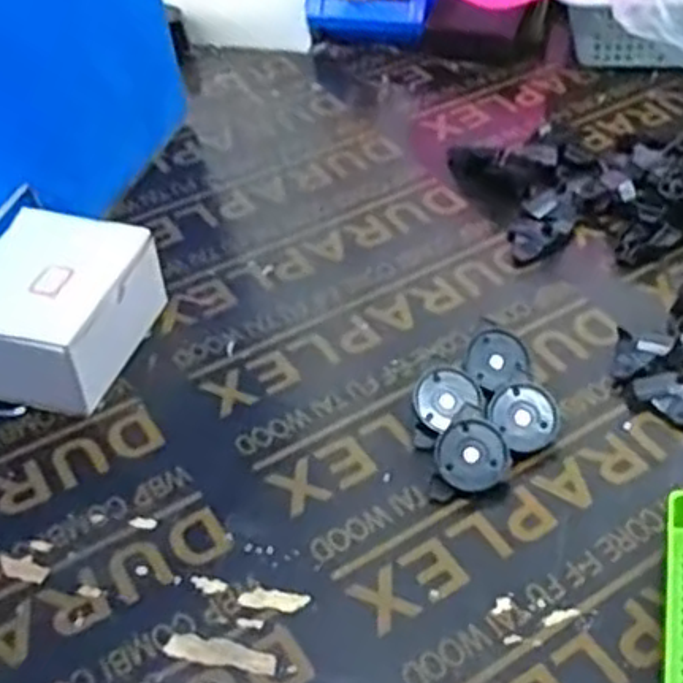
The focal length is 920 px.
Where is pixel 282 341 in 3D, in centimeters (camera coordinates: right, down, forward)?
(-3.7, 0.2, 65.8)

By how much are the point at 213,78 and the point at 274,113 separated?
0.364 feet

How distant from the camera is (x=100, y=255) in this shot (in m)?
0.647

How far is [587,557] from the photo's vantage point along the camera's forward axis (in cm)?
49.2

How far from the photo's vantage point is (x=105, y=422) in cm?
62.8

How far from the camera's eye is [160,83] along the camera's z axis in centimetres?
83.5

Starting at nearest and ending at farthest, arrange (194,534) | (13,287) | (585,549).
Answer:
(585,549) → (194,534) → (13,287)

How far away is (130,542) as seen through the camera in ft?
1.806

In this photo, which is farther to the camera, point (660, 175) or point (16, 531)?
point (660, 175)

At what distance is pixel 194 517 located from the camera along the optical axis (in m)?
0.556

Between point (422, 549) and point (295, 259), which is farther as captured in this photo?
point (295, 259)

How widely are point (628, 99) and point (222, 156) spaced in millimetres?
374

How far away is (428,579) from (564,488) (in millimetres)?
99

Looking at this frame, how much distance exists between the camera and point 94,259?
647 mm

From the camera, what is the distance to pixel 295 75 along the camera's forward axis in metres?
0.952

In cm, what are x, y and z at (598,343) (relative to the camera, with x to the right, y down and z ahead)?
(17.6, 0.1, 61.3)

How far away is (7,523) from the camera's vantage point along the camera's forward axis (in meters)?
0.578

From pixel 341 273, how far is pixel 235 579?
26.9 cm

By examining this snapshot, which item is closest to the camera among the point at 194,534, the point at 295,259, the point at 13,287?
the point at 194,534

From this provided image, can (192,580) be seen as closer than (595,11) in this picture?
Yes

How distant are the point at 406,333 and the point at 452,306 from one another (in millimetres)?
42

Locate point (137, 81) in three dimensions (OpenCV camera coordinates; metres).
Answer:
(-0.154, -0.202, 0.793)

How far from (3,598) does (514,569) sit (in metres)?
0.280
